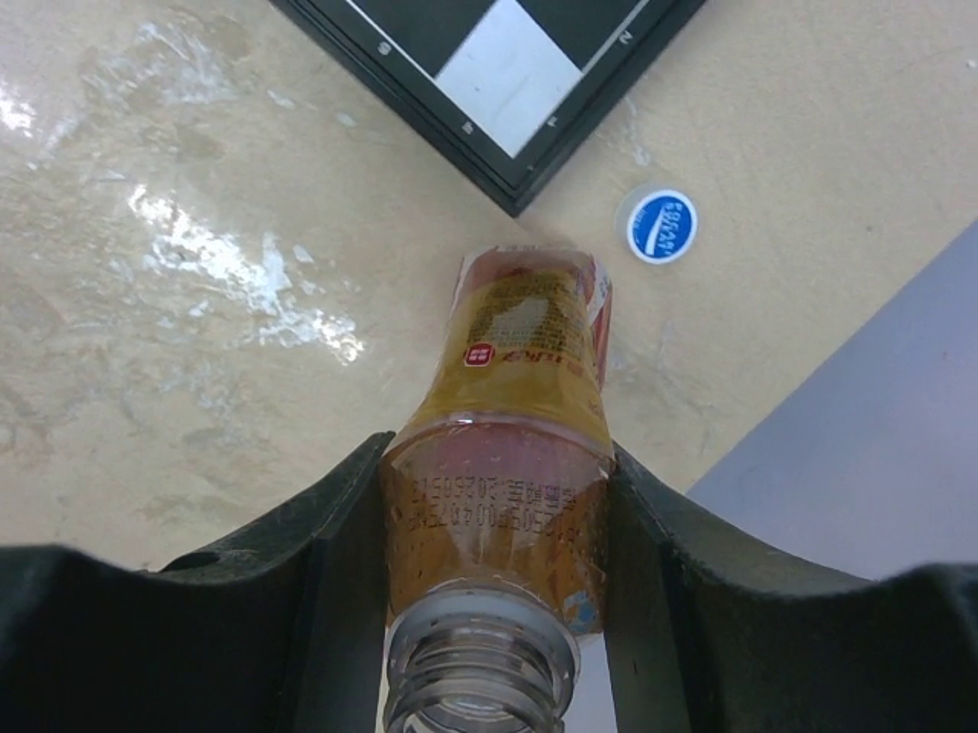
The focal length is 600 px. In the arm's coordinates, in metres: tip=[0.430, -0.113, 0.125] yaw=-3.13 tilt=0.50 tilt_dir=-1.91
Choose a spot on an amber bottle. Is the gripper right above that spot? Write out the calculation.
Amber bottle: at (518, 457)
Spot straight below the gripper: (495, 447)
Gap right in the image: about -0.001 m
Gap up in the image: about 0.016 m
Image right, in the arm's axes = (cos(yaw), sin(yaw)) = (cos(-3.13), sin(-3.13)) = (-1.000, -0.012)
Image up, in the arm's axes = (-sin(yaw), cos(yaw)) = (0.012, -1.000)
Move = gap right * image right + gap up * image up = -0.001 * (-1.000, -0.012) + 0.016 * (0.012, -1.000) = (0.001, -0.016) m
Target = tip + move = (0.430, -0.113) + (0.001, -0.016) = (0.431, -0.129) m
Distance to move = sqrt(0.001^2 + (-0.016)^2) = 0.016 m
Lined up (within 0.02 m)? 0.016 < 0.02, so yes
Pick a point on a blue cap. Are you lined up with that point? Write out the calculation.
Blue cap: at (663, 225)
Spot straight below the gripper: (495, 447)
Gap right in the image: about 0.083 m
Gap up in the image: about 0.036 m
Image right, in the arm's axes = (cos(yaw), sin(yaw)) = (cos(-3.13), sin(-3.13)) = (-1.000, -0.012)
Image up, in the arm's axes = (-sin(yaw), cos(yaw)) = (0.012, -1.000)
Move = gap right * image right + gap up * image up = 0.083 * (-1.000, -0.012) + 0.036 * (0.012, -1.000) = (-0.083, -0.037) m
Target = tip + move = (0.430, -0.113) + (-0.083, -0.037) = (0.347, -0.150) m
Distance to move = sqrt((-0.083)^2 + (-0.037)^2) = 0.091 m
Lined up (within 0.02 m)? 0.091 >= 0.02, so no
